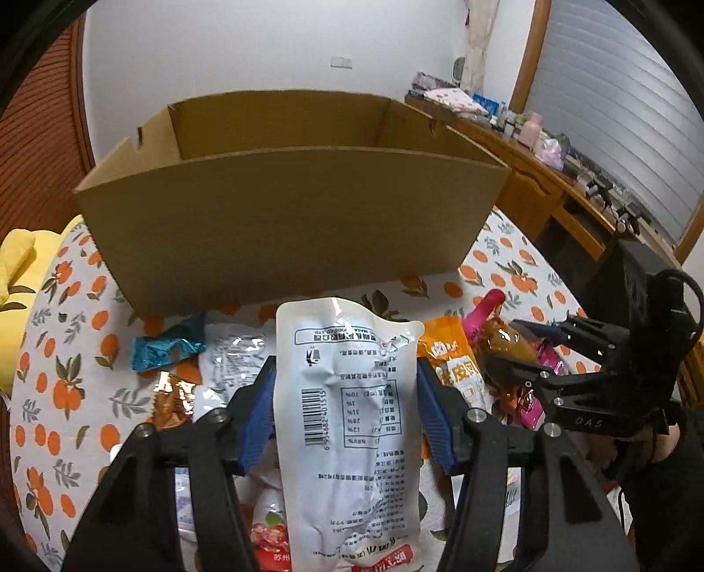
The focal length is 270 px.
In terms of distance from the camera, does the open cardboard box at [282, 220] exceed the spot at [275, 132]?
no

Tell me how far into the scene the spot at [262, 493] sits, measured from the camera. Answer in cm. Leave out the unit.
11.6

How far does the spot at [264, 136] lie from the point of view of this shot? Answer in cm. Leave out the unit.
29.9

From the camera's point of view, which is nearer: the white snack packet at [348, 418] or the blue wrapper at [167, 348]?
white snack packet

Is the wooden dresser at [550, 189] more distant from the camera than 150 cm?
no

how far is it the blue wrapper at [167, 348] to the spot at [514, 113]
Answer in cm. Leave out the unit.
208.9

